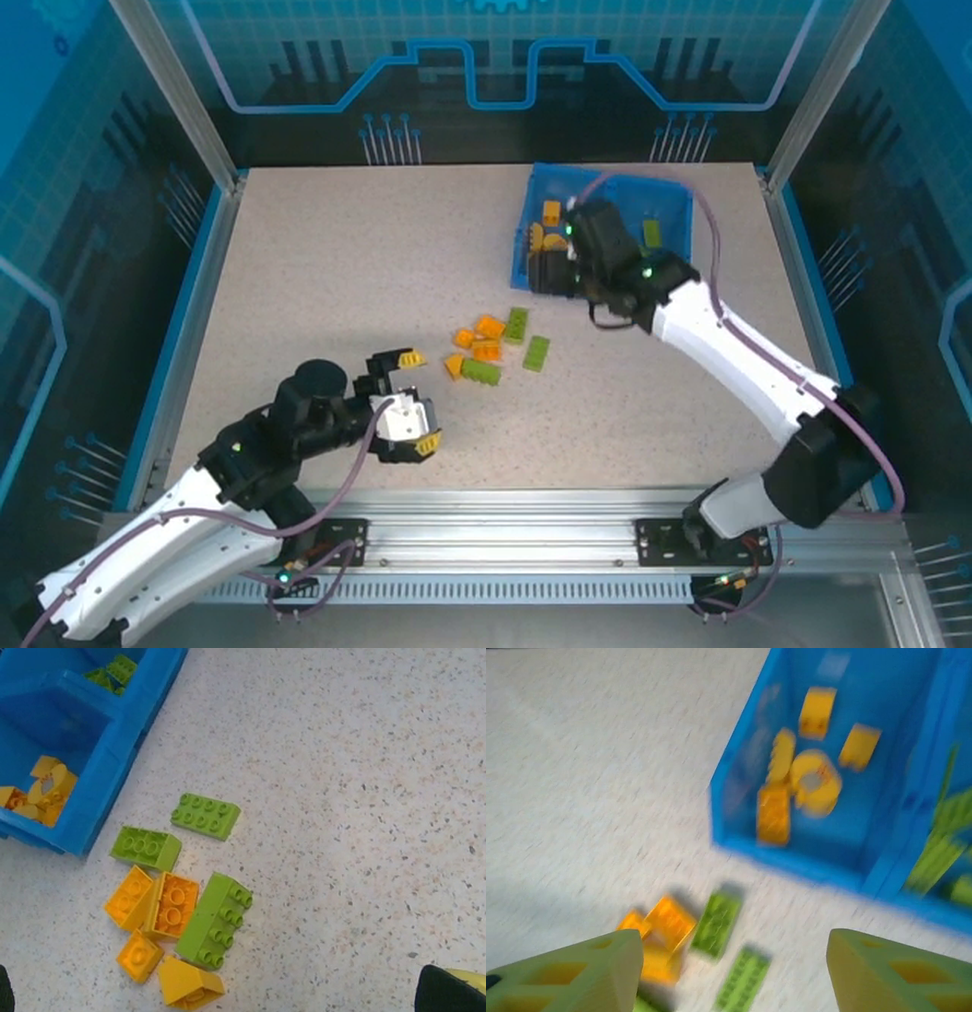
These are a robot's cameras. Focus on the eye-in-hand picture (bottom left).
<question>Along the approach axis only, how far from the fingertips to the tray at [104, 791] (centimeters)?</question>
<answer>33.7 cm more.</answer>
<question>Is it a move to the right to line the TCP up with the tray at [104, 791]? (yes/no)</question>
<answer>No</answer>
